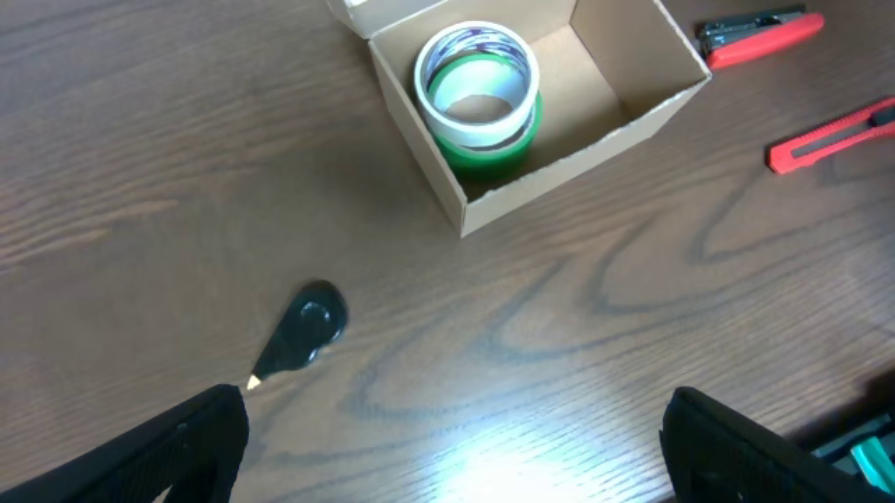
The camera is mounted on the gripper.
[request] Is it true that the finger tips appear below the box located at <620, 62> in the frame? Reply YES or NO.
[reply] YES
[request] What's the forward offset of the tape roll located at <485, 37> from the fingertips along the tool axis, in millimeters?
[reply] 296 mm
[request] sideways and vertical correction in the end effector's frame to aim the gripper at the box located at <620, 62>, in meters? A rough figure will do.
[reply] right: 0.14 m, up: 0.05 m
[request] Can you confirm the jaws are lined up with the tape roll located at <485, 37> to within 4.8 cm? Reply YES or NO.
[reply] NO
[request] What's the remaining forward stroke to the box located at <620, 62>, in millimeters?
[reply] 336 mm
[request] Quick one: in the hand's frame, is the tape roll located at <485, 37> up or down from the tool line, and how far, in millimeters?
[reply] up: 68 mm
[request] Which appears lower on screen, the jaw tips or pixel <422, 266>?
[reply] the jaw tips
